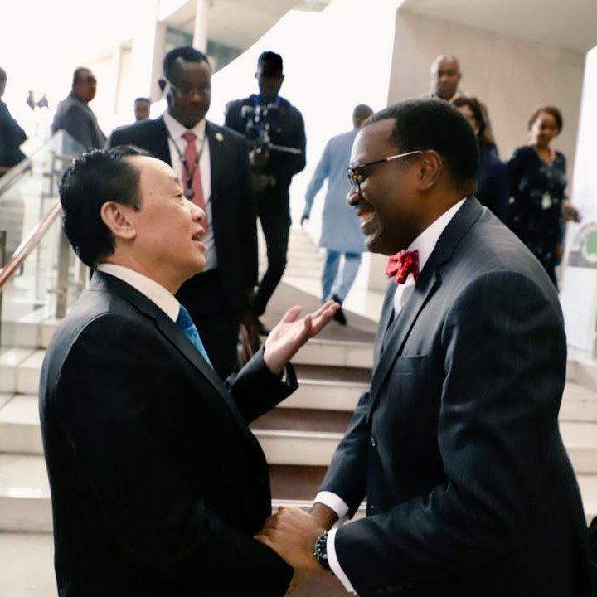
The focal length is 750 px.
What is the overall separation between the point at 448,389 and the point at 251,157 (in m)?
3.55

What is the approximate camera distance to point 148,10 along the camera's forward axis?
16234 millimetres

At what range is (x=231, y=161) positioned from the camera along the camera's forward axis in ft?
10.3

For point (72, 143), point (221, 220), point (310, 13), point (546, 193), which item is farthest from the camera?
point (310, 13)

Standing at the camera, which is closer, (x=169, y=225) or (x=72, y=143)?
(x=169, y=225)

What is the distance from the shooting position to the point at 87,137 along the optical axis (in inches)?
232

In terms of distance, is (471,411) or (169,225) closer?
(471,411)

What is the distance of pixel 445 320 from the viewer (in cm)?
123

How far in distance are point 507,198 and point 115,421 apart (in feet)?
11.0

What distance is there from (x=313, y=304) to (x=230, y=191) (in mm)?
3931

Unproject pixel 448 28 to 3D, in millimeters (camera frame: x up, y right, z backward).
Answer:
(3220, 1795, -8969)

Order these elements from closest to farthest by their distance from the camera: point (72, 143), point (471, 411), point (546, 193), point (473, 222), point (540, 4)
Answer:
point (471, 411) < point (473, 222) < point (546, 193) < point (72, 143) < point (540, 4)

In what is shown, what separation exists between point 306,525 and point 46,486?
7.75 feet

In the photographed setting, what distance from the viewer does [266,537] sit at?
1.45 metres

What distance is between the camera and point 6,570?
299cm

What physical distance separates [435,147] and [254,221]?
1.85 metres

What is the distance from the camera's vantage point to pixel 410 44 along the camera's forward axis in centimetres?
884

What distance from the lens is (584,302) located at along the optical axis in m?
5.33

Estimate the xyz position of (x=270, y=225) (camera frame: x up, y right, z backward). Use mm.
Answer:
(469, -178, -4805)

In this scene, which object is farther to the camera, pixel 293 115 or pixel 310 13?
pixel 310 13

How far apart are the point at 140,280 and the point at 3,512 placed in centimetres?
242

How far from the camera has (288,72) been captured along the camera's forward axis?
12.8m

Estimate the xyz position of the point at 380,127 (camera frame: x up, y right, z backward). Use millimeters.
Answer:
(329, 157, -1446)
